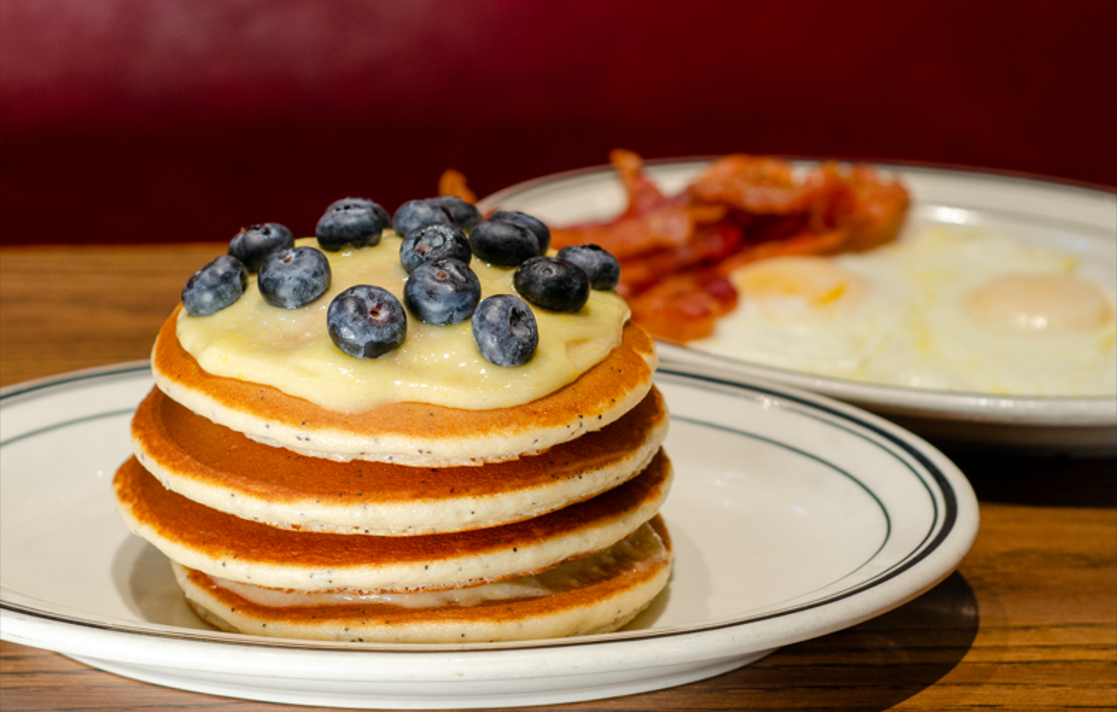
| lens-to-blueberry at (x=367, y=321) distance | 32 centimeters. |
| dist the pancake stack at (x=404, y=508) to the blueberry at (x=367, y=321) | 4 centimeters. |
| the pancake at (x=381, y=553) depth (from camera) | 33 centimeters. |
